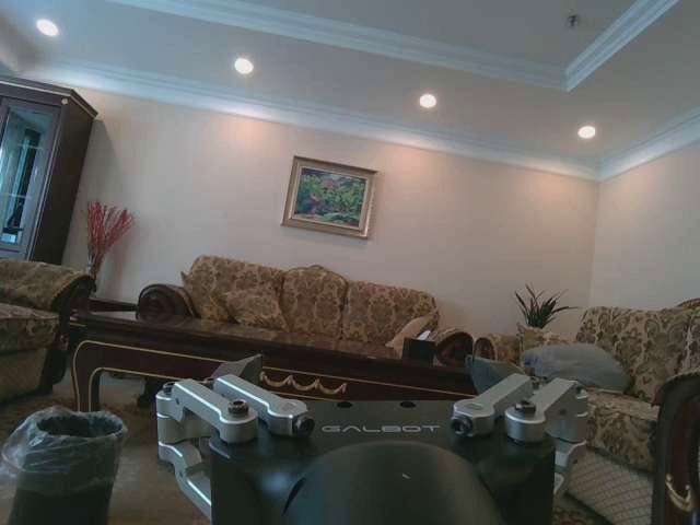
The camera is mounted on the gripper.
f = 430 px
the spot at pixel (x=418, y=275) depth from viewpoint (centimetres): 389.7
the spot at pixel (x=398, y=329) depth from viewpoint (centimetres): 345.3
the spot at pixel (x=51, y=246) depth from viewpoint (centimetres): 344.7
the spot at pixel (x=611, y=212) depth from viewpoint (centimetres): 392.5
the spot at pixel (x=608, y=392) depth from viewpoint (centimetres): 214.5
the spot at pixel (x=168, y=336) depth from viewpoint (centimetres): 164.5
